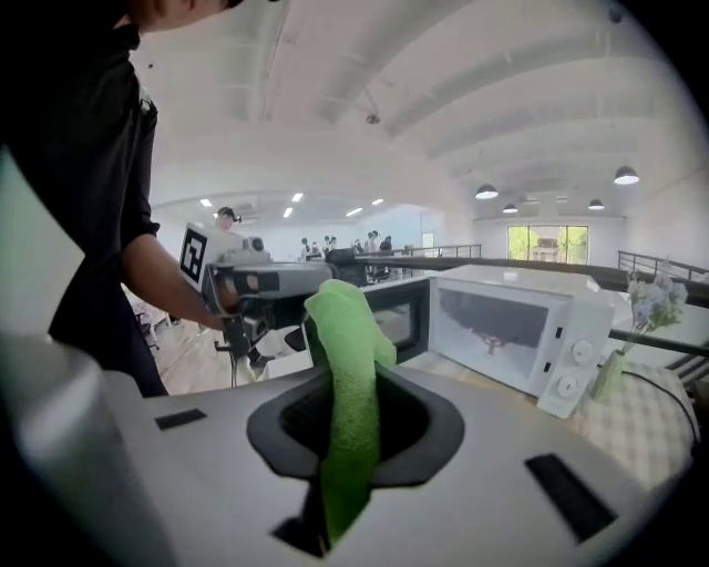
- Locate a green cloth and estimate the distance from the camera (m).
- (343, 321), 0.10 metres
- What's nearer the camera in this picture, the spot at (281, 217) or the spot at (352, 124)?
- The spot at (352, 124)
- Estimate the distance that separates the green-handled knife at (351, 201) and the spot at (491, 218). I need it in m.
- No green-handled knife in view, so I can't say.
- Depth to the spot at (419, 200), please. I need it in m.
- Roughly 3.77 metres
